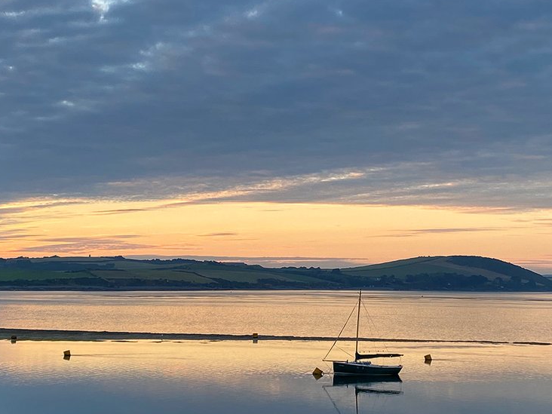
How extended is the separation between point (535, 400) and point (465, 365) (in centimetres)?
2213

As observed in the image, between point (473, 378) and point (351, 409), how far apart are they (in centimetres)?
1883

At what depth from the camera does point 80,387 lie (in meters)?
58.1

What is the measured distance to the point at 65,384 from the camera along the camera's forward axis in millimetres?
59615

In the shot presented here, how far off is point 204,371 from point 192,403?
16.9 meters

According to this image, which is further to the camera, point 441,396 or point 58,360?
point 58,360

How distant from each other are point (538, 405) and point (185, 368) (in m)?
32.2

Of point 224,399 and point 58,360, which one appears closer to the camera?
point 224,399

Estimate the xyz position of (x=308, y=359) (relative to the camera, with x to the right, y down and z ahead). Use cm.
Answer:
(346, 1601, 7977)

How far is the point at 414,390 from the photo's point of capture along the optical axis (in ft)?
195

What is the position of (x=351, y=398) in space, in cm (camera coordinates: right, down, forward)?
(552, 1409, 5579)

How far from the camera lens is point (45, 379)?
6249 centimetres

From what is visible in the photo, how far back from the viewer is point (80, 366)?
70692 mm

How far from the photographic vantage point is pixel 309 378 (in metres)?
65.5

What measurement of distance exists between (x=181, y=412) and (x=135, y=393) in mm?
8299

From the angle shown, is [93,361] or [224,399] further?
[93,361]

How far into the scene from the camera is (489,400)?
53454 millimetres

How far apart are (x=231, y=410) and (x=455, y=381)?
77.0 ft

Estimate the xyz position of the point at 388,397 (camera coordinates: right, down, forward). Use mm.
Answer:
(8386, 14210, 56382)

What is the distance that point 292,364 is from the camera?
245ft

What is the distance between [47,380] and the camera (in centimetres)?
6201
